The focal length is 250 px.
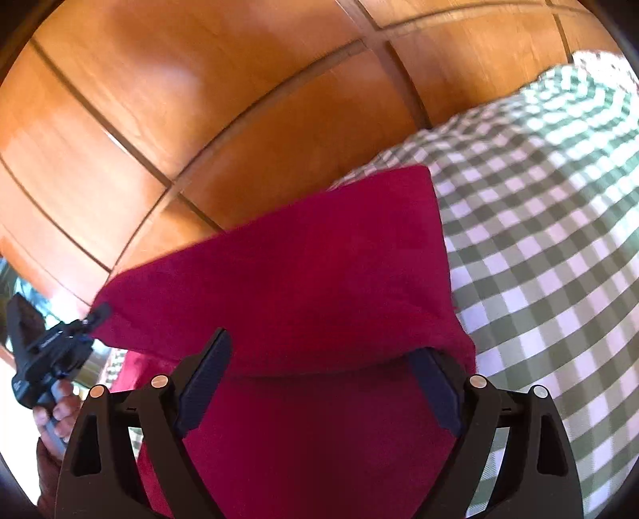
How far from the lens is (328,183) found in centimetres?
36.9

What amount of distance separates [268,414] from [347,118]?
34.8cm

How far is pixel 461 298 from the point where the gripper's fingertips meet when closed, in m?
0.088

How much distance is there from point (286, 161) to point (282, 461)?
35.9cm

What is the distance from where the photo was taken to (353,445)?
0.379 ft

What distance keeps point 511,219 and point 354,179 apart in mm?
192

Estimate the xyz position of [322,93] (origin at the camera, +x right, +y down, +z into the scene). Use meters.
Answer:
(0.003, -0.225, 0.266)

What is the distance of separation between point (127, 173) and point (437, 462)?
54.5 cm

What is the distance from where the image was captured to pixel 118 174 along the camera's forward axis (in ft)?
1.042

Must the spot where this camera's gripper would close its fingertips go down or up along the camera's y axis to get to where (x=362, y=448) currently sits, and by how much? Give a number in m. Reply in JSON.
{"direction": "down", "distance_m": 0.069}

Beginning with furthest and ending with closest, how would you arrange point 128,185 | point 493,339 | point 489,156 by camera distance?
point 128,185 → point 489,156 → point 493,339

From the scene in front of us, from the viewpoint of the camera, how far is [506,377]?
3.63 inches

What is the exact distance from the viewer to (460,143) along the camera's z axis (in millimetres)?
199

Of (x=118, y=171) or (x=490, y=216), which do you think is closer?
(x=490, y=216)

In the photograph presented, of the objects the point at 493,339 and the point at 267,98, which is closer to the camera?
the point at 493,339

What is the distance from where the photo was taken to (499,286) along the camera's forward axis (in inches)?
4.79

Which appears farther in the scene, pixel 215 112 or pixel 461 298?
pixel 215 112

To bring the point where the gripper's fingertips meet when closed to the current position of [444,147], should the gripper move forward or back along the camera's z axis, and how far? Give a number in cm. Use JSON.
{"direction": "forward", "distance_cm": 7.8}

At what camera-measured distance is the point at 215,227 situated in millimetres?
427

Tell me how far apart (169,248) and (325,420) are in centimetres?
48.5

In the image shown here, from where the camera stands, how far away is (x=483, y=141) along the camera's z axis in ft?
0.596

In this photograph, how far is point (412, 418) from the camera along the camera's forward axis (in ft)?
0.357

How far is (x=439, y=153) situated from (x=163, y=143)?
1.264ft

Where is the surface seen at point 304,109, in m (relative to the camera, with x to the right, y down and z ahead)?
(-0.020, -0.209, 0.283)

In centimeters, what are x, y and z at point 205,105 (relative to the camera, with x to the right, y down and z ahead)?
(-15.9, -22.4, 26.3)

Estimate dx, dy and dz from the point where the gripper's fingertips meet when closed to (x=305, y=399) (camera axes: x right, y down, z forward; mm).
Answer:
(-10, 51, 16)

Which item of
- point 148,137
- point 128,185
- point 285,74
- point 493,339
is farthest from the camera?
point 128,185
